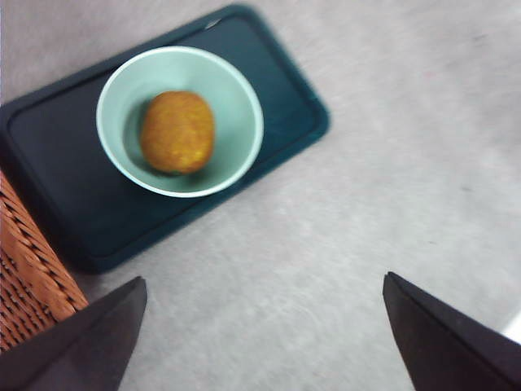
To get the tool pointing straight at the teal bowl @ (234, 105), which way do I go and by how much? Left 2.8 cm and up 3.3 cm.
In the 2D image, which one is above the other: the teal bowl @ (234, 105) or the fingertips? The teal bowl @ (234, 105).
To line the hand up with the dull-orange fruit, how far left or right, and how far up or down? Left 7.1 cm and up 1.6 cm.
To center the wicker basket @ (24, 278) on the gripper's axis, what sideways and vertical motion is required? Left 17.8 cm and down 8.0 cm.
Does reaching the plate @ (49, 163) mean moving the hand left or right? Left.
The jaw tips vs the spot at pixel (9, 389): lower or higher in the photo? Higher.
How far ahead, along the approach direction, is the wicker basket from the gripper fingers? 12.8 cm.
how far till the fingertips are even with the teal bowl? 21.9 cm.
